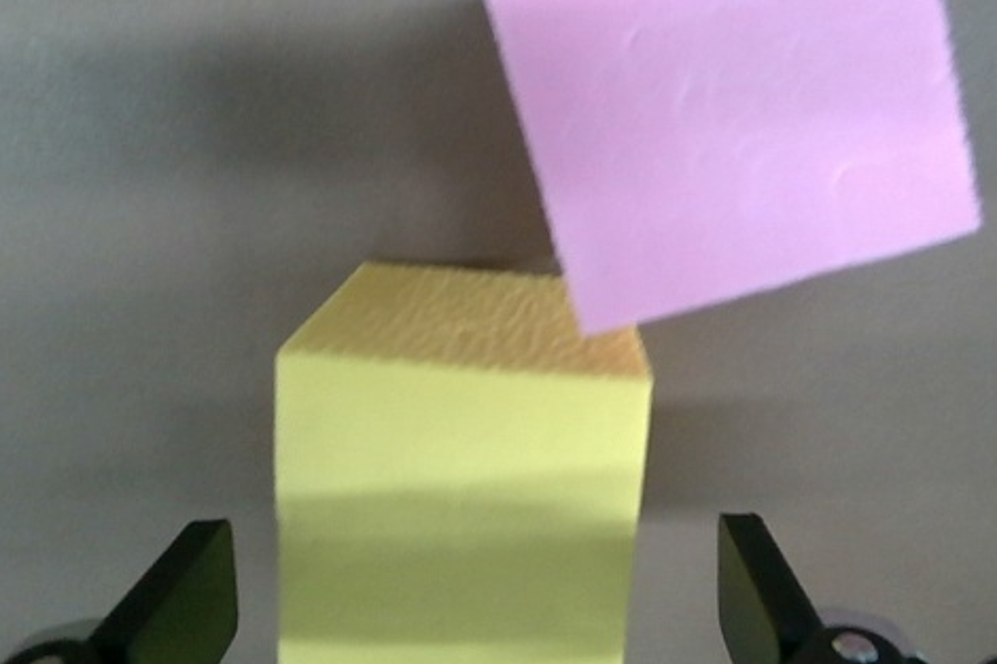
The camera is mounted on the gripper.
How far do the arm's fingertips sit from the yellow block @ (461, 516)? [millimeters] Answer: Around 33 mm, I'd say.
